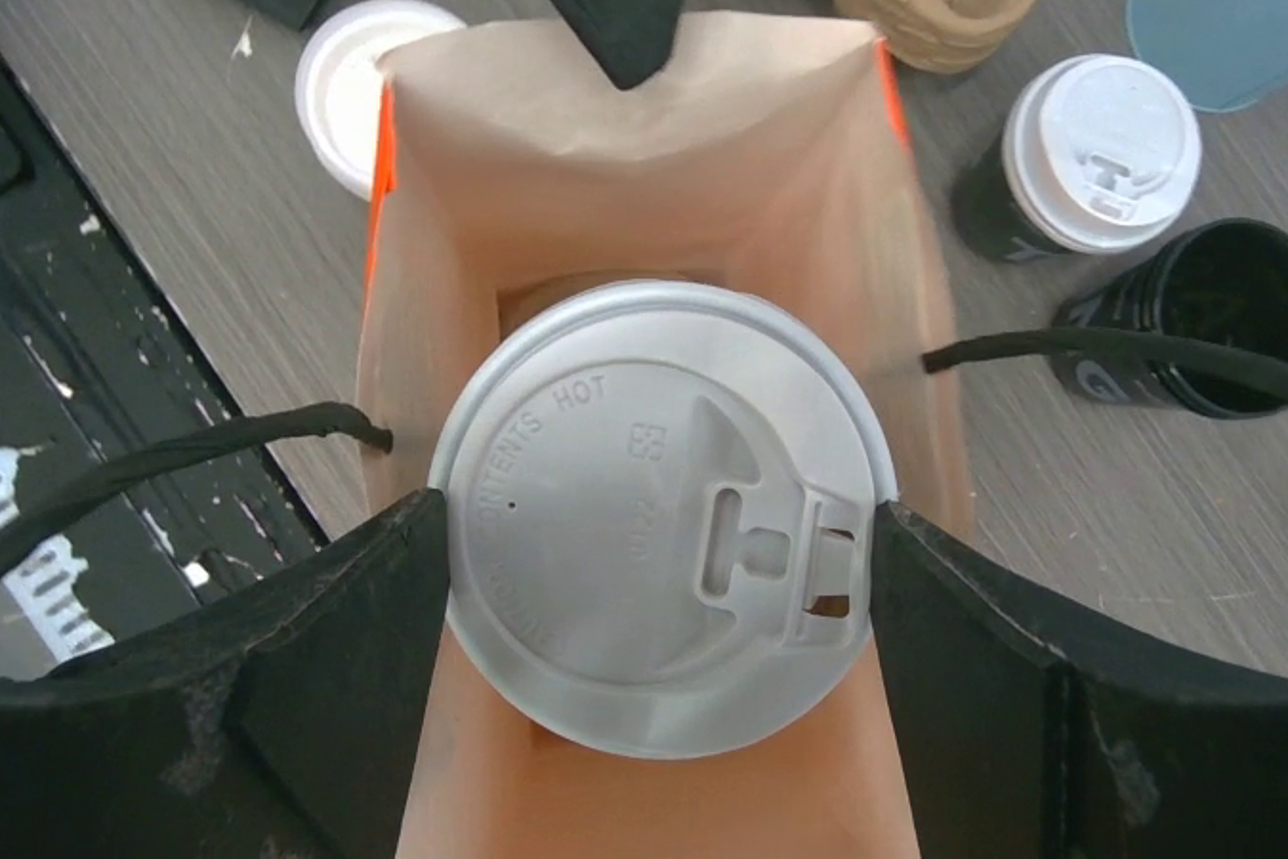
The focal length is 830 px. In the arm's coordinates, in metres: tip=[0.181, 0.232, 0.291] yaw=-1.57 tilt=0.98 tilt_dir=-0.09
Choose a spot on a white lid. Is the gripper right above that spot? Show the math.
White lid: at (664, 466)
Going straight down, the gripper lands at: (658, 511)
Gap right in the image ≈ 0.000 m
Gap up in the image ≈ 0.008 m
Image right, in the arm's axes = (cos(yaw), sin(yaw)) = (cos(-1.57), sin(-1.57)) = (0.001, -1.000)
Image up, in the arm's axes = (-sin(yaw), cos(yaw)) = (1.000, 0.001)
Move = gap right × image right + gap up × image up = 0.000 × (0.001, -1.000) + 0.008 × (1.000, 0.001) = (0.008, 0.000) m
Goal = tip + move = (0.181, 0.232) + (0.008, 0.000) = (0.189, 0.232) m
Length of the move = √(0.008² + 0.000²) = 0.008 m
Lined up (within 0.02 m)? 0.008 < 0.02, so yes
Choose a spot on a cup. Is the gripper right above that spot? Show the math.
Cup: at (1080, 180)
Going straight down, the gripper lands at: (658, 511)
Gap right in the image ≈ 0.202 m
Gap up in the image ≈ 0.138 m
Image right, in the arm's axes = (cos(yaw), sin(yaw)) = (cos(-1.57), sin(-1.57)) = (0.001, -1.000)
Image up, in the arm's axes = (-sin(yaw), cos(yaw)) = (1.000, 0.001)
Move = gap right × image right + gap up × image up = 0.202 × (0.001, -1.000) + 0.138 × (1.000, 0.001) = (0.138, -0.202) m
Goal = tip + move = (0.181, 0.232) + (0.138, -0.202) = (0.319, 0.030) m
Length of the move = √(0.138² + (-0.202)²) = 0.245 m
Lined up (within 0.02 m)? 0.245 ≥ 0.02, so no
